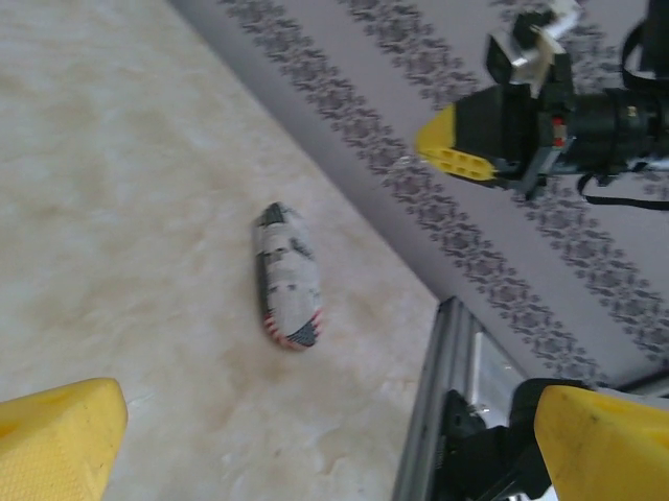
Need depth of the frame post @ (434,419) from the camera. ~0.464 m
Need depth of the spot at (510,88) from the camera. ~0.290 m
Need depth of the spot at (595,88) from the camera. ~0.517 m
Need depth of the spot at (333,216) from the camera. ~0.576 m
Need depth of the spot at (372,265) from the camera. ~0.570 m
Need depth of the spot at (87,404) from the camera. ~0.081 m
